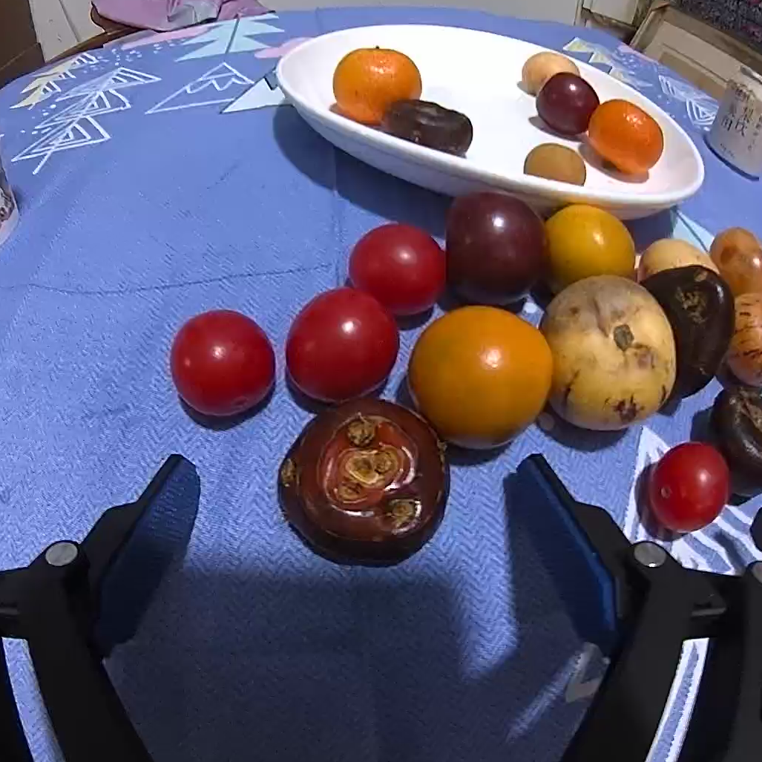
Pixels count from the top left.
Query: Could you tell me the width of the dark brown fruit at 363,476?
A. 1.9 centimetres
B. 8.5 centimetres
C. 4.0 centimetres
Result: C
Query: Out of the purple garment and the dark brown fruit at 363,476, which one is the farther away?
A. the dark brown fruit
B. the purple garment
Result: B
